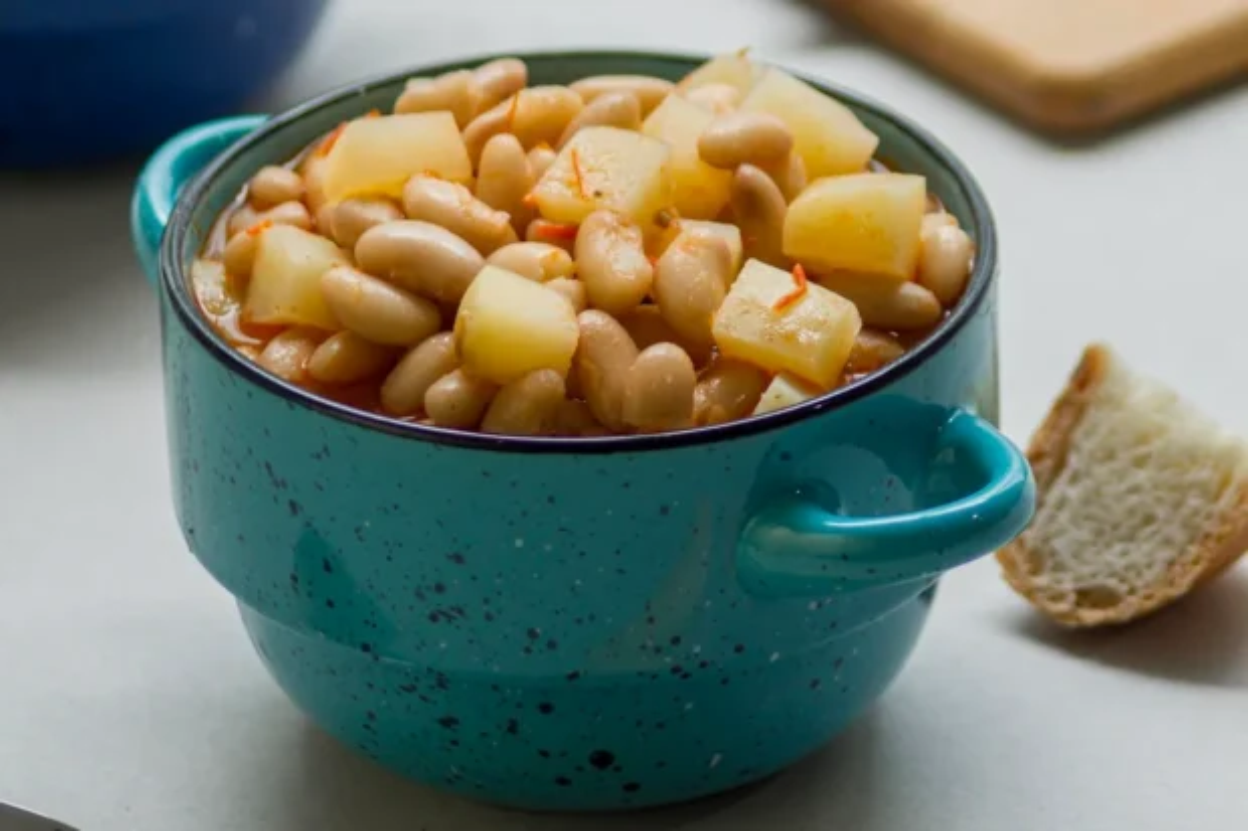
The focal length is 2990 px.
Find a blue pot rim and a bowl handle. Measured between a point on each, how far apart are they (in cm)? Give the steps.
Blue pot rim: at (570, 443), depth ≈ 41.3 cm
Bowl handle: at (898, 538), depth ≈ 41.8 cm
Difference across the image ≈ 4.8 cm
Depth difference = 41.8 − 41.3 = 0.5 cm
Distance = √(difference across the image² + depth difference²) = √(4.8² + 0.5²) = 4.8 cm
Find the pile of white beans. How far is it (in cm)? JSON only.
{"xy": [578, 266], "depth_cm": 44.2}
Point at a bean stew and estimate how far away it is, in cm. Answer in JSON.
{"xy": [584, 252], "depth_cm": 44.2}
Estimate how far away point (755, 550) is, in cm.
42.2
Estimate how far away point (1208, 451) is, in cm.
52.5
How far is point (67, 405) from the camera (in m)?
0.607
